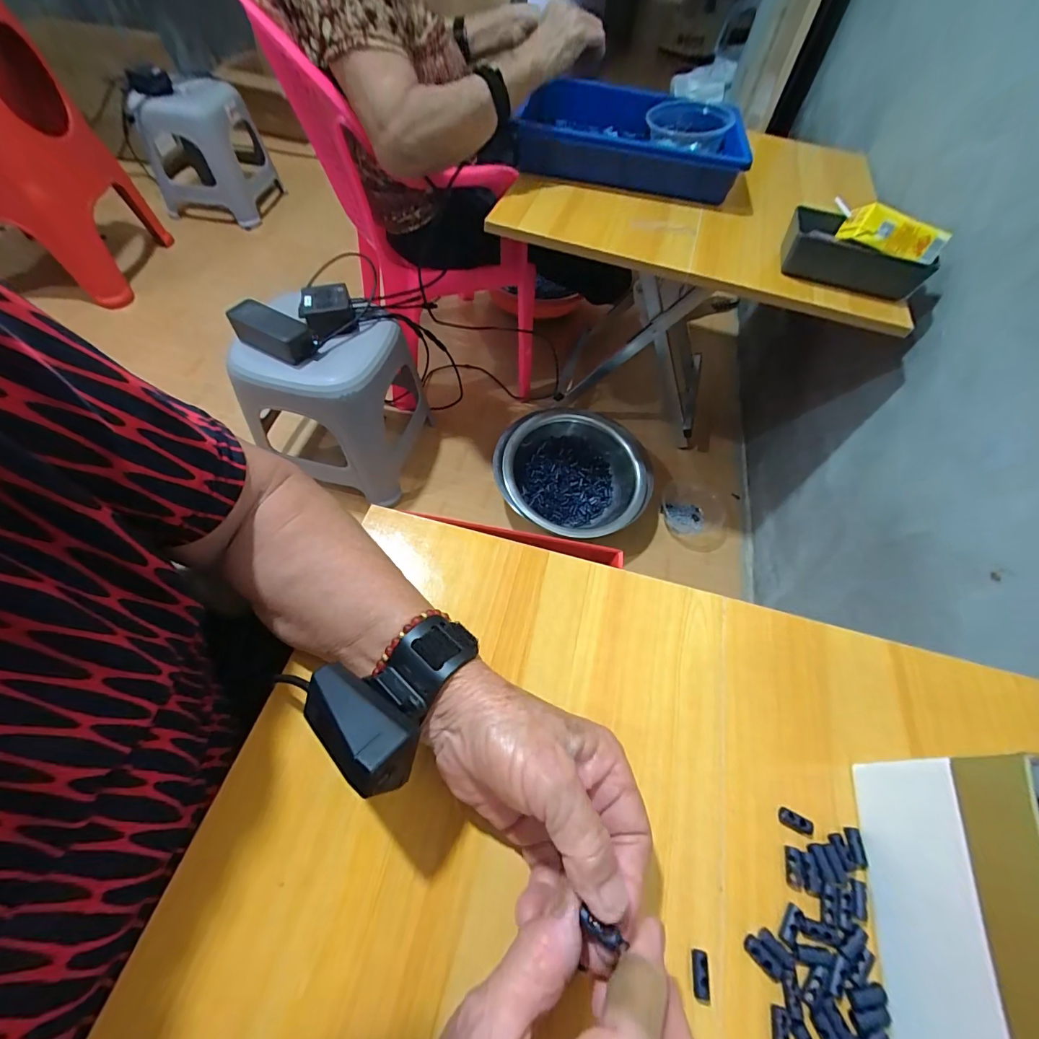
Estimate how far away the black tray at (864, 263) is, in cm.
59.6
